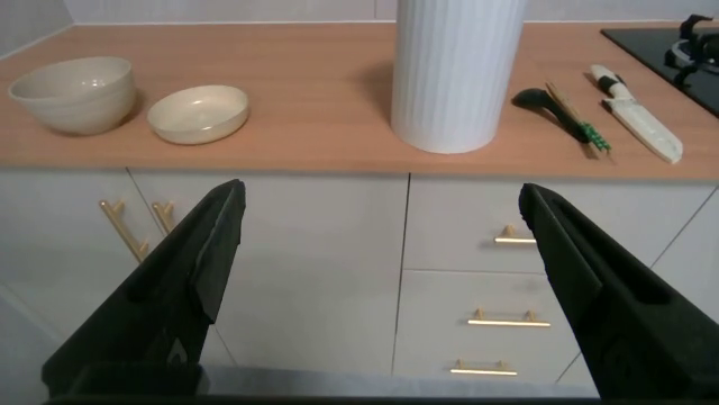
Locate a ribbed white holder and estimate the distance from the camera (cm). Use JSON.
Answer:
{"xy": [455, 73], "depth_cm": 36.9}

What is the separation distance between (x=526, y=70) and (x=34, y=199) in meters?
0.776

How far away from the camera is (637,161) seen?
0.429 metres

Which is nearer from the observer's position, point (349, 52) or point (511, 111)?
point (511, 111)

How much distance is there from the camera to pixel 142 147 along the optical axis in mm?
448

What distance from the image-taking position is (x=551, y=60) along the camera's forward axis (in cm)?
63.7

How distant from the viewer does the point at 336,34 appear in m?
0.716

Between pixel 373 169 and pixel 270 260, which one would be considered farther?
pixel 270 260

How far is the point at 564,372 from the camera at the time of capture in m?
0.823

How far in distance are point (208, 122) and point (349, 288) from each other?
13.68 inches

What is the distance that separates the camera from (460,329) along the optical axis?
0.713 m

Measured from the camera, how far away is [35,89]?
0.486 m

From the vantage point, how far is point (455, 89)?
37.9 cm

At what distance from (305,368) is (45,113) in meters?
0.740

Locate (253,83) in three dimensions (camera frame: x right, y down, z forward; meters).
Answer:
(-0.156, -0.176, 0.557)

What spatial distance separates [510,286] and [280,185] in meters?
0.409

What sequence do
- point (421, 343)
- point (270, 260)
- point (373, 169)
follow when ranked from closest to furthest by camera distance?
point (373, 169)
point (270, 260)
point (421, 343)

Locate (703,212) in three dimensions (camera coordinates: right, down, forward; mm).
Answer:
(445, 16, 470)
